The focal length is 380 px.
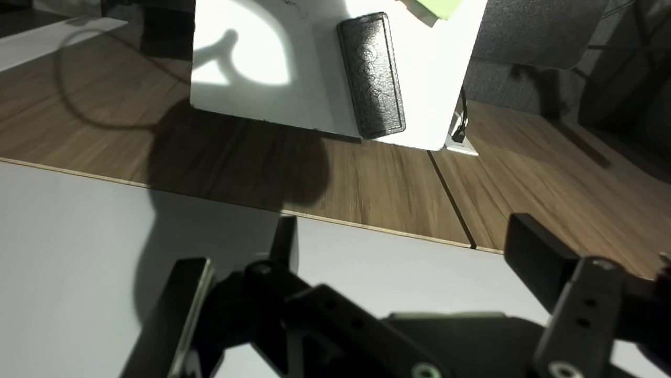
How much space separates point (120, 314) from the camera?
1.278 feet

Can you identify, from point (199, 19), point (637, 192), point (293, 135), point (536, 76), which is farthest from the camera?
point (536, 76)

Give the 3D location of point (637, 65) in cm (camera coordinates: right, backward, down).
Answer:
(105.9, -134.9, -42.9)

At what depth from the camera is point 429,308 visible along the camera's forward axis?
1.647 feet

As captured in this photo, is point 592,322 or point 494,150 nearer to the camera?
point 592,322

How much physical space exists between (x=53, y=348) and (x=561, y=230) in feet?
2.64

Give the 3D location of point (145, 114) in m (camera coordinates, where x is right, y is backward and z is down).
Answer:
(-0.373, -0.761, -0.146)

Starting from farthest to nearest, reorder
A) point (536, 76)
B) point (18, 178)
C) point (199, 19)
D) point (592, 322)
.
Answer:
point (536, 76), point (18, 178), point (199, 19), point (592, 322)

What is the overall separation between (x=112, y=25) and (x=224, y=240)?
3.469ft

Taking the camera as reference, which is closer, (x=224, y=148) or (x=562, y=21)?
(x=562, y=21)

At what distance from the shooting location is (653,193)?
3.405ft

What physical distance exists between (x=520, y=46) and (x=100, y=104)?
29.10 inches

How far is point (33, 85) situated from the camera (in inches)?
29.84

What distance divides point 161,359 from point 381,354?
0.04 meters

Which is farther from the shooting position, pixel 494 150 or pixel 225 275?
pixel 494 150

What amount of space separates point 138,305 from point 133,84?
2.090 ft

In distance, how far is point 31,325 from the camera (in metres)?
0.36

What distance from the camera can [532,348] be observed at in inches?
3.07

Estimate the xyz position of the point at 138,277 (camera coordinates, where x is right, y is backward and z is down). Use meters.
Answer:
(-0.221, -0.433, 0.100)

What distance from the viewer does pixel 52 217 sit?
48.0cm

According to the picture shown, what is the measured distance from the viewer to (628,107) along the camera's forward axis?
1.43 metres

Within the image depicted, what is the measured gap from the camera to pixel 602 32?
1291 mm

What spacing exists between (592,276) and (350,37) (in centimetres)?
35.9
